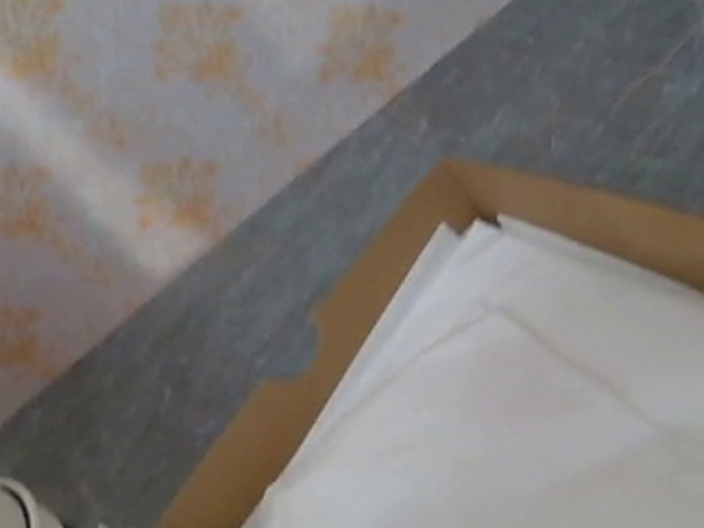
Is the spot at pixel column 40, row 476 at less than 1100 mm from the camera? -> yes
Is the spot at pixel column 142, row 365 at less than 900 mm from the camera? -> yes
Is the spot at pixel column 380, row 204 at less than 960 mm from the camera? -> yes
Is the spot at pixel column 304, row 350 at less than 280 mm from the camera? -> no
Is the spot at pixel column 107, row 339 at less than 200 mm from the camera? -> no
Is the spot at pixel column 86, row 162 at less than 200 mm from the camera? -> no
